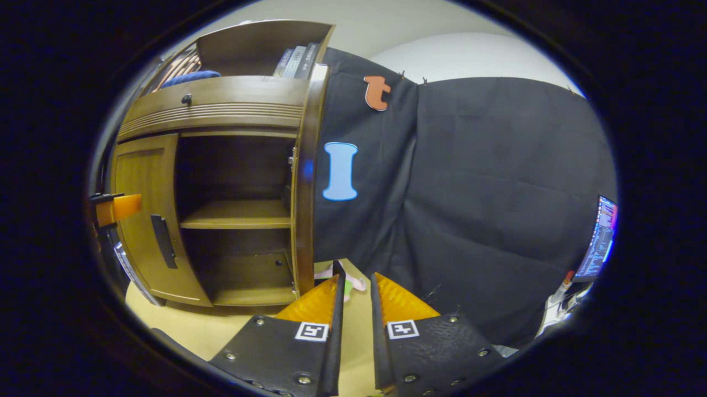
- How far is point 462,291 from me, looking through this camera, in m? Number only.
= 0.664
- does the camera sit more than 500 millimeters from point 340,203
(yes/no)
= yes
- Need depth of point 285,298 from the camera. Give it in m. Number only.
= 0.411
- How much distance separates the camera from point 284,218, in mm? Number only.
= 421
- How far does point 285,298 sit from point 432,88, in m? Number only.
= 1.405
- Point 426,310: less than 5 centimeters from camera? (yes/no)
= no
